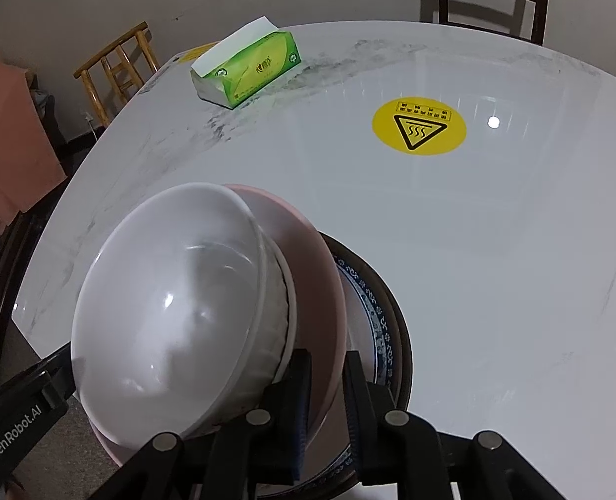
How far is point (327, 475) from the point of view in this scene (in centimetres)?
13.4

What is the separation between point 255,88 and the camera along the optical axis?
37.4 cm

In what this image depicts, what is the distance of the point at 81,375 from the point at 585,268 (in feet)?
1.126

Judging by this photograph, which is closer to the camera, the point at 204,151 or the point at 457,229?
the point at 457,229

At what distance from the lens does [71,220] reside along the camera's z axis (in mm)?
388

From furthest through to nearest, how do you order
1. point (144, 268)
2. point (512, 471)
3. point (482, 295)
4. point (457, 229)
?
point (457, 229), point (482, 295), point (144, 268), point (512, 471)

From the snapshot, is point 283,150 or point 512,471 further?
point 283,150

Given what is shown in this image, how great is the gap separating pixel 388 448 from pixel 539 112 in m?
0.389

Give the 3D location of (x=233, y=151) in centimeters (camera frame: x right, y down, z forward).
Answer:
(-8.5, -11.4, 32.9)

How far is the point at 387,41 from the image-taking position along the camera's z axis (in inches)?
15.25

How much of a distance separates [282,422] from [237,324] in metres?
0.078

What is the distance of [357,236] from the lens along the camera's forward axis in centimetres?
23.7

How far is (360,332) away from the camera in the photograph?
178 millimetres

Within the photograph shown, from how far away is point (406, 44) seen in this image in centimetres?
37.4

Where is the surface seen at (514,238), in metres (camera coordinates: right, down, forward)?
(0.163, -0.013, 0.202)

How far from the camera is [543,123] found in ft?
0.819

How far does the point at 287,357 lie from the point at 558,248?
0.764 feet

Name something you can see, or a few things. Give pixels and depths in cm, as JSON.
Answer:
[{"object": "round yellow warning sticker", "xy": [420, 125], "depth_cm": 28.1}]
